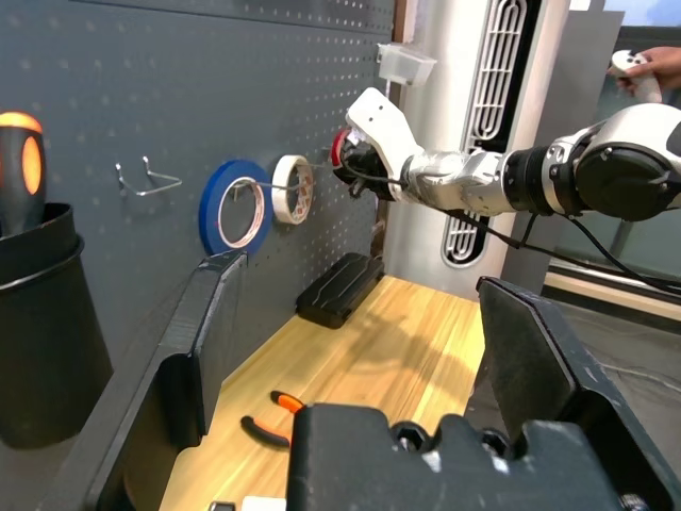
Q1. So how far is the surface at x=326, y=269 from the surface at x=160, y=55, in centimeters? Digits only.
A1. 44.5

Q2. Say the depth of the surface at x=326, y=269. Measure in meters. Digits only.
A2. 0.736

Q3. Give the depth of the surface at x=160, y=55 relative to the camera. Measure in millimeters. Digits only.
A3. 357

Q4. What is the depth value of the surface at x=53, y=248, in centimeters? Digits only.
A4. 20.8

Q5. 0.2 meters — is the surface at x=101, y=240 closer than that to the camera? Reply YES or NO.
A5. NO.

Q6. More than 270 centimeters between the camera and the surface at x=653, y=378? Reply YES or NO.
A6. NO.

